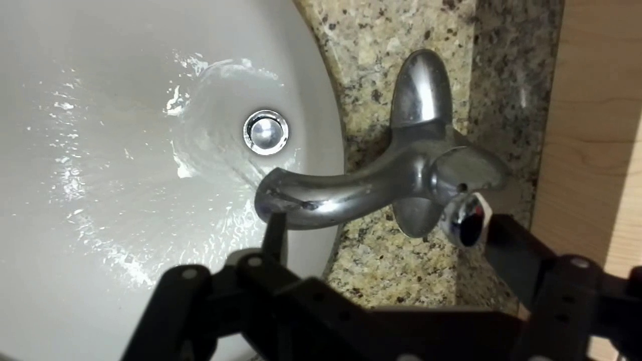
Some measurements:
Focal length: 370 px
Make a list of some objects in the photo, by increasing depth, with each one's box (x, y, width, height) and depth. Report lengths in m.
- chrome faucet: [255, 50, 256, 196]; 0.248 m
- white sink: [0, 0, 344, 361]; 0.381 m
- metal sink drain: [243, 110, 46, 45]; 0.430 m

